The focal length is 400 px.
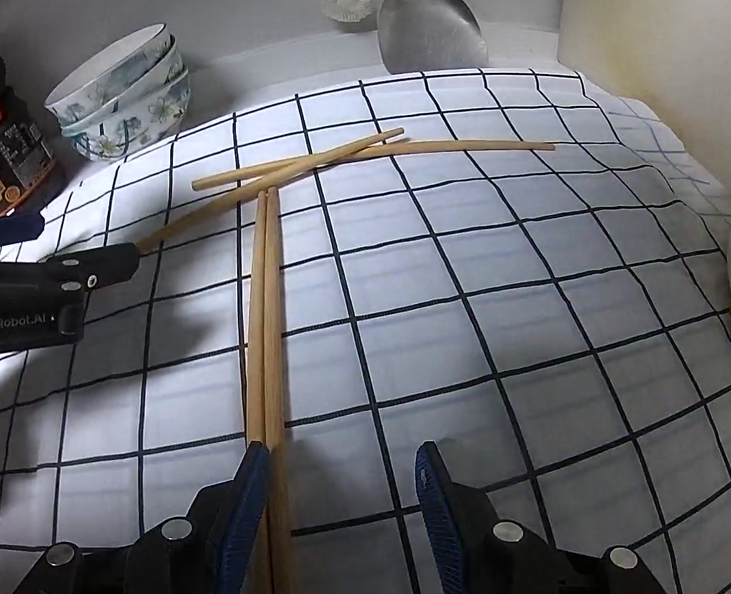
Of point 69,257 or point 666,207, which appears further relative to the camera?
point 666,207

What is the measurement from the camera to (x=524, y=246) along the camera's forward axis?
18.5cm

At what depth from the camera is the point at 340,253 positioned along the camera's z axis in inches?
7.42

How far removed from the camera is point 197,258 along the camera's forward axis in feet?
0.65

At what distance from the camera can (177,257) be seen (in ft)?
0.66

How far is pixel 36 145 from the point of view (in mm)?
255

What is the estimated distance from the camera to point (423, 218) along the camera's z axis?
201 millimetres

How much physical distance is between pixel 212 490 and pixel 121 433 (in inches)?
3.33

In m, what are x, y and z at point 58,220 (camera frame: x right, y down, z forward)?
(-0.230, -0.070, 0.236)

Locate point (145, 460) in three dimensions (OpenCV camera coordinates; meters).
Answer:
(-0.087, 0.061, 0.130)

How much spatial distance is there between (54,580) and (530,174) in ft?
0.89

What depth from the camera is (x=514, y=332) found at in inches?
6.11

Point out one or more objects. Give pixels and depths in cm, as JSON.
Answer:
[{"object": "paired chopsticks", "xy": [269, 336], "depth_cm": 15.9}, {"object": "checked cloth", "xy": [470, 323], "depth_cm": 15.9}]

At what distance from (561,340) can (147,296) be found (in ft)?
0.64

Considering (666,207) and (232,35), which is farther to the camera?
(232,35)

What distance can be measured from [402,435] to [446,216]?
117 millimetres

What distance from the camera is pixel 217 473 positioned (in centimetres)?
12.6

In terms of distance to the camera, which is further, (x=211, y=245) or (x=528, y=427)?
(x=211, y=245)
